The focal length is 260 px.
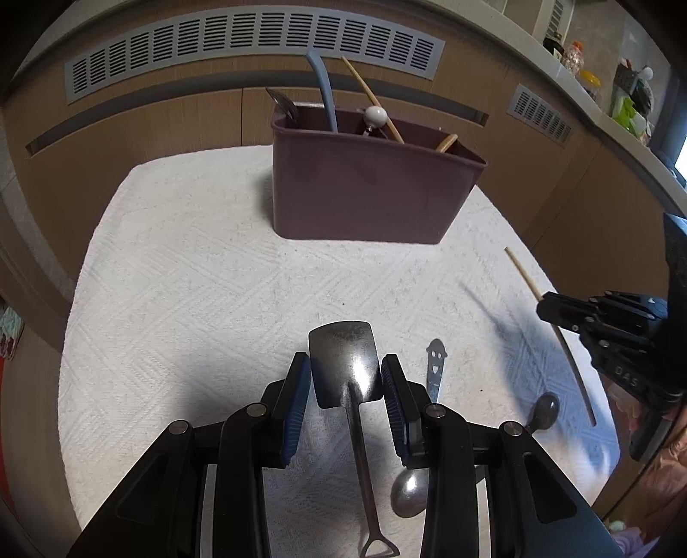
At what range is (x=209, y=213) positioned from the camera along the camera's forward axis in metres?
0.235

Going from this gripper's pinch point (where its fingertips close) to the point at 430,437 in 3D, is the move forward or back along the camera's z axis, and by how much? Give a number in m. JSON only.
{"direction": "back", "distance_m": 0.061}

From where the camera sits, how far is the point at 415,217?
23.3 cm

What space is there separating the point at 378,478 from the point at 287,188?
0.213 m

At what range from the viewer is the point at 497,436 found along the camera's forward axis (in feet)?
0.212

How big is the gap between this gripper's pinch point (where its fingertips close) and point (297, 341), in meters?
0.057

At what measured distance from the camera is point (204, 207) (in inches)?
9.45

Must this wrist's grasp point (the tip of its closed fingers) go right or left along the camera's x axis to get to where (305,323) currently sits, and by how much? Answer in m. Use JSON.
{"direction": "left", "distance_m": 0.027}

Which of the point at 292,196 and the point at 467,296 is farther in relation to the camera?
the point at 467,296

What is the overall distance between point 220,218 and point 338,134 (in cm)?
14.5

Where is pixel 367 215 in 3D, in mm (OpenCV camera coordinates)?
(20, -65, 224)

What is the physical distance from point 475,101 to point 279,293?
476 mm

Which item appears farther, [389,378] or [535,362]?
[535,362]

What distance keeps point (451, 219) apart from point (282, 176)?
0.167 metres

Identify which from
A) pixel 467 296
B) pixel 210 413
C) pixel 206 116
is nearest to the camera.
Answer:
pixel 210 413

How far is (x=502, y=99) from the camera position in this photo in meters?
0.342

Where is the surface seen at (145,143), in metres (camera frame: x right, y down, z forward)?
(-0.304, -0.225, 0.270)

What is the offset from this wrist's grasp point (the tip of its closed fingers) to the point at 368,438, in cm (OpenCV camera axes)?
(1.5, 5.8, 1.6)

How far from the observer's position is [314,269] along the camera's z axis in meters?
0.218

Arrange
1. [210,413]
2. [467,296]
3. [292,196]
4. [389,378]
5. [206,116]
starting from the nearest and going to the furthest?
[389,378], [210,413], [292,196], [467,296], [206,116]

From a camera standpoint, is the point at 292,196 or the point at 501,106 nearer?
the point at 292,196

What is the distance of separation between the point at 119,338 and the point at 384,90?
18.13 inches

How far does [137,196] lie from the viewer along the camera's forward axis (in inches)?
9.01

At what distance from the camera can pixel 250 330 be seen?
175 mm

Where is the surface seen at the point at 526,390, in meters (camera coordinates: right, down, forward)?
(0.163, 0.090, 0.183)

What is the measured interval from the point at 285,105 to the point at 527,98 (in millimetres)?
520

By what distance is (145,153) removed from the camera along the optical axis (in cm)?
28.2
